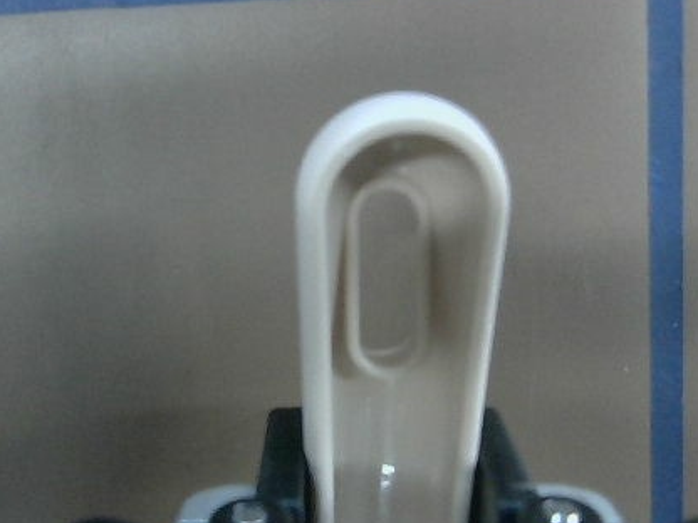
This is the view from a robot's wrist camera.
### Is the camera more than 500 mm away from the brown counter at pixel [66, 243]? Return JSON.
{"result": false}

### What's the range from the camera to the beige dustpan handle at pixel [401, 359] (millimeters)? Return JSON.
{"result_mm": 145}

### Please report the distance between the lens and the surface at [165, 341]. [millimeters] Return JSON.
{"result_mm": 209}

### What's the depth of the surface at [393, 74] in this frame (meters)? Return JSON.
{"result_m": 0.206}

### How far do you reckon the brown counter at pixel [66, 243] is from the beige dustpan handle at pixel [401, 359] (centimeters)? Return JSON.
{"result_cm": 10.6}

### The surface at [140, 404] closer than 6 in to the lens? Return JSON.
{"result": false}

